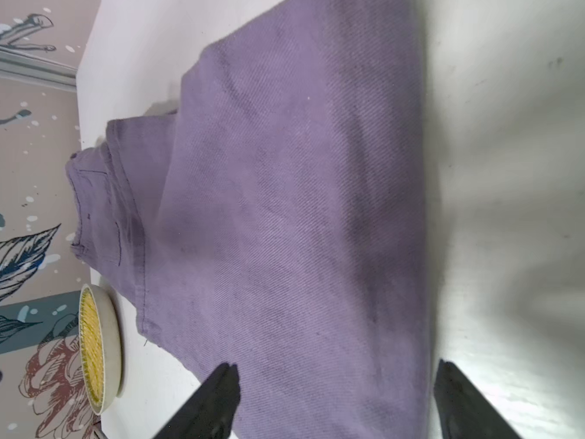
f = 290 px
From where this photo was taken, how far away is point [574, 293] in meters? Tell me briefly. 0.084 m, roughly.
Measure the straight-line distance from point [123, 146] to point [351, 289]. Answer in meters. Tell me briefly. approx 0.288 m
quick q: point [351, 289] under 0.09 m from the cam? no
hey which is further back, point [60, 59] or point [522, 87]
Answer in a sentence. Point [60, 59] is farther.
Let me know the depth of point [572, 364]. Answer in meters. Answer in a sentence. Its depth is about 0.086 m.
